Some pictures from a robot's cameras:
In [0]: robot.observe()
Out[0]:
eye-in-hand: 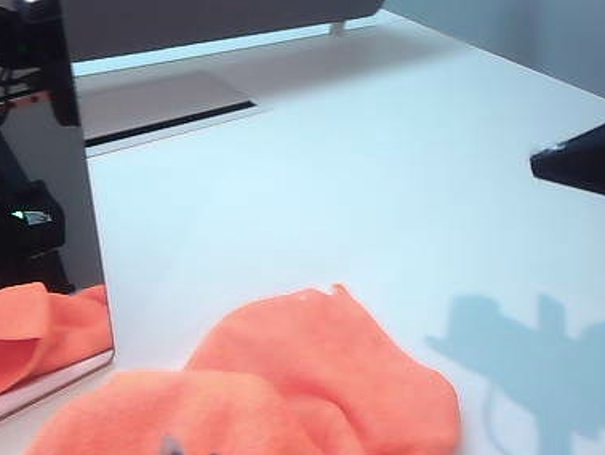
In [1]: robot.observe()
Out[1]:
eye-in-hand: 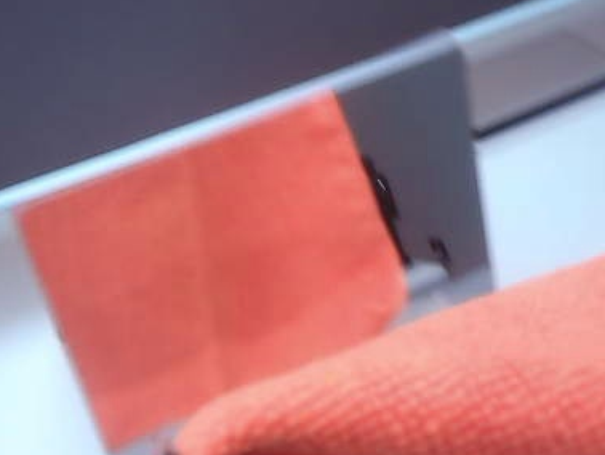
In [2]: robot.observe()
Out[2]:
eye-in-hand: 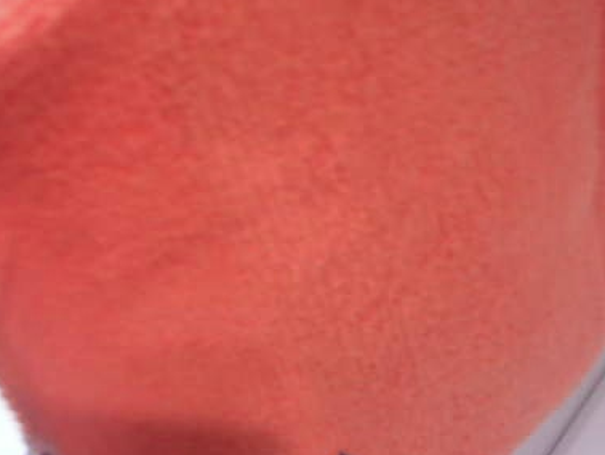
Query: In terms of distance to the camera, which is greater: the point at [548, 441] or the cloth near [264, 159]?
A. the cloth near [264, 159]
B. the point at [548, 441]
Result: B
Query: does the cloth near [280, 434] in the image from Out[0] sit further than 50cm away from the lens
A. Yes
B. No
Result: B
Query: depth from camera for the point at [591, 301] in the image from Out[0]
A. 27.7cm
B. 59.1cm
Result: B
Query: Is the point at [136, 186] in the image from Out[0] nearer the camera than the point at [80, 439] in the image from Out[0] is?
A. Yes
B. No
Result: B
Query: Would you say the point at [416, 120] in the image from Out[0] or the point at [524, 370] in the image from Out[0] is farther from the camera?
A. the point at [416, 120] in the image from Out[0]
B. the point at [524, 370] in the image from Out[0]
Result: A
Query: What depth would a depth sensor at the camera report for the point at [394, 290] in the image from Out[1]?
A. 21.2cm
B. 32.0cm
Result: B
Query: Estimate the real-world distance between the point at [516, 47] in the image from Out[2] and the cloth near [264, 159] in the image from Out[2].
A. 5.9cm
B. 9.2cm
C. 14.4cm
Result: A
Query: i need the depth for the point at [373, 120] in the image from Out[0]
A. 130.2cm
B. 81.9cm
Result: B
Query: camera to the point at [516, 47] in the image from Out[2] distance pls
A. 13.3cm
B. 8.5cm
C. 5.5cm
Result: A
